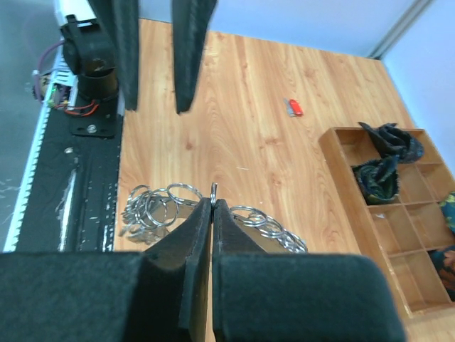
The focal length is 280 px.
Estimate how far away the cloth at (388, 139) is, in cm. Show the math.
True span ≈ 12.2 cm
Edges: (366, 123), (416, 160)
Span in pixels = √((416 − 366)² + (160 − 123)²) = 62 px
Depth = focal length × true span ÷ span in pixels = 280 × 12.2 ÷ 62 = 55.1 cm
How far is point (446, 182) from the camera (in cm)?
58.3
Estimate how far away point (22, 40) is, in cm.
51.8
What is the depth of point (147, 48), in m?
0.593
